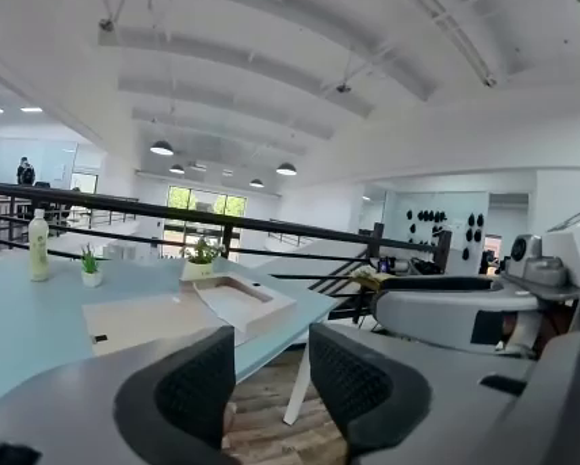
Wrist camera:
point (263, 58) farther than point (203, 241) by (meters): 2.17
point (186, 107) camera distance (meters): 4.22
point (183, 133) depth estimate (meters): 5.28
